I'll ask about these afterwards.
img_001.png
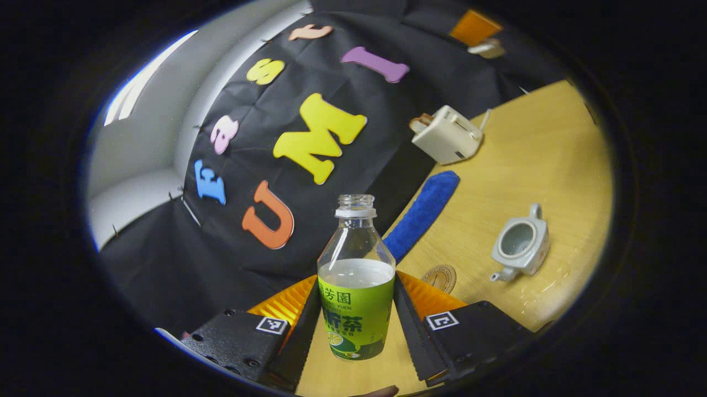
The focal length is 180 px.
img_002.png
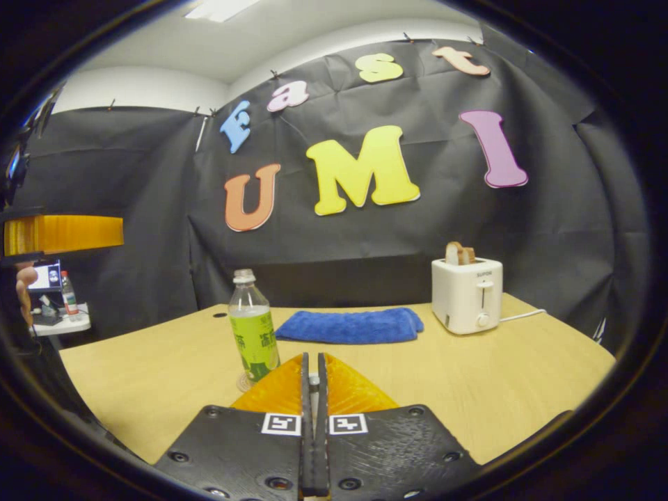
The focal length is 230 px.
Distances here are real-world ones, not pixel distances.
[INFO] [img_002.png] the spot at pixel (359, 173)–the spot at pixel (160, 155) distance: 111cm
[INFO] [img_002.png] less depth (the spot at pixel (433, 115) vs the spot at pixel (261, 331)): The spot at pixel (261, 331)
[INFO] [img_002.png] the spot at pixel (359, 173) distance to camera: 68cm
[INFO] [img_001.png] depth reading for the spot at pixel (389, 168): 60cm
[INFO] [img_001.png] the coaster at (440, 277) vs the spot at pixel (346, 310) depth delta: 16cm
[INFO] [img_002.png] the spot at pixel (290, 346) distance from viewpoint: 44cm
